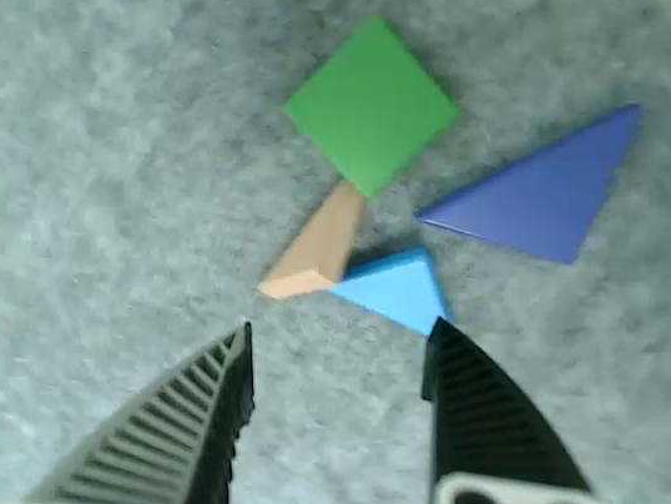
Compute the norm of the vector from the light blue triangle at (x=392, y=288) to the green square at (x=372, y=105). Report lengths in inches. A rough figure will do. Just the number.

2

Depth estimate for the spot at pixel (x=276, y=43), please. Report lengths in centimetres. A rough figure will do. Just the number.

16

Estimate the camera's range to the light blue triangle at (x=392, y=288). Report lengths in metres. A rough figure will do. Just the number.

0.18

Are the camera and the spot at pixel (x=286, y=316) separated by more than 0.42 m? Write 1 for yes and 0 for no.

0

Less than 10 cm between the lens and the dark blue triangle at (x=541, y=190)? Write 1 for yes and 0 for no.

0

